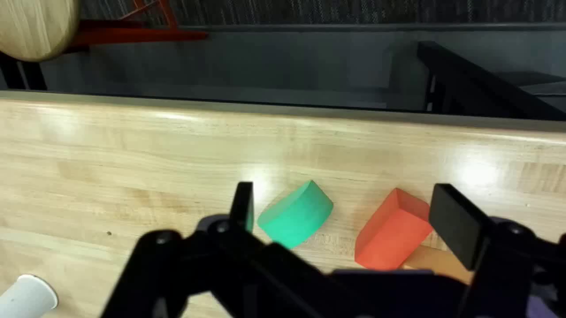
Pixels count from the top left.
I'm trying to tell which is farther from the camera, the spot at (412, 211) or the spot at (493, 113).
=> the spot at (493, 113)
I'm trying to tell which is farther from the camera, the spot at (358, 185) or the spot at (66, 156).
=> the spot at (66, 156)
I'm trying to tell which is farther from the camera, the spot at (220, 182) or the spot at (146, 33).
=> the spot at (146, 33)
